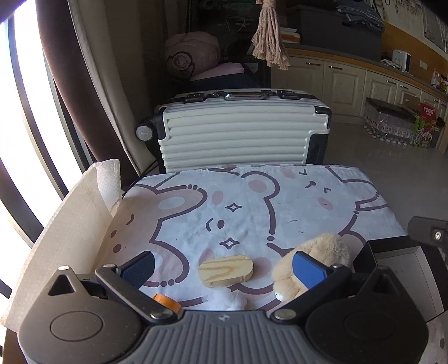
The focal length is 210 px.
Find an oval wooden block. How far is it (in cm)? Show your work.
Pixel: (227, 270)
Opposite edges: (199, 276), (253, 267)
Span in pixels = sqrt((253 - 199)^2 + (276 - 267)^2) = 55 px
True span ≈ 9.3 cm
Distance from the camera = focal length * true span / span in pixels = 210 * 9.3 / 55 = 35.5 cm
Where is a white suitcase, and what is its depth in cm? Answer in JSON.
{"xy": [238, 132], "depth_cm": 52.6}
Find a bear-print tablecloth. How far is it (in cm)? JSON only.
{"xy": [252, 207], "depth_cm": 47.5}
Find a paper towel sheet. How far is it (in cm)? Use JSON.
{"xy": [67, 232], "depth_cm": 31.6}
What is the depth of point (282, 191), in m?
0.507
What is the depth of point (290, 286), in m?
0.288
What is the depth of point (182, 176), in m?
0.576
